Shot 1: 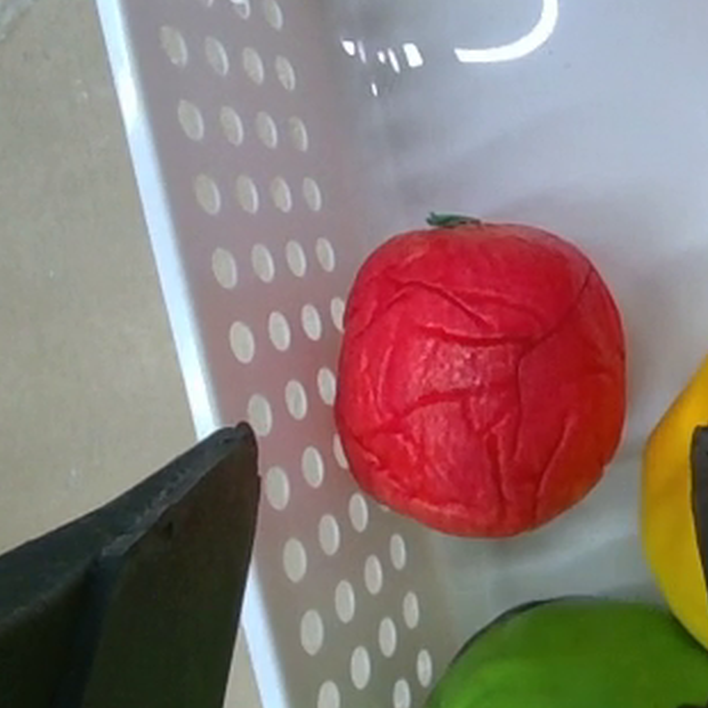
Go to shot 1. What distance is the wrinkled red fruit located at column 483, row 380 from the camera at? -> around 190 mm
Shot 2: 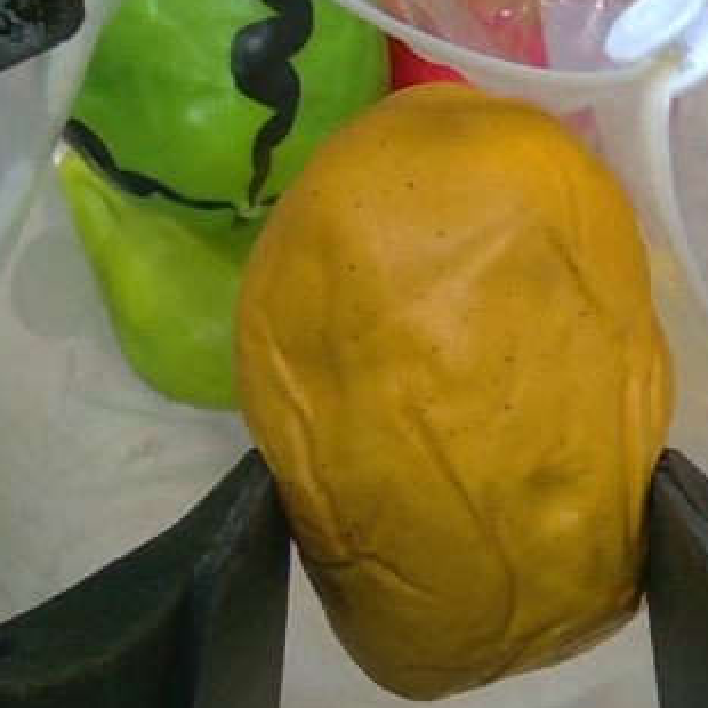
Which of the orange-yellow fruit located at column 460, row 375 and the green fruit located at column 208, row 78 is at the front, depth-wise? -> the orange-yellow fruit
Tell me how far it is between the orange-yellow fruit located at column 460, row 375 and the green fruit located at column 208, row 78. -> around 113 mm
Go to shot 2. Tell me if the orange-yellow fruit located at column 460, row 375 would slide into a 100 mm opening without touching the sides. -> yes
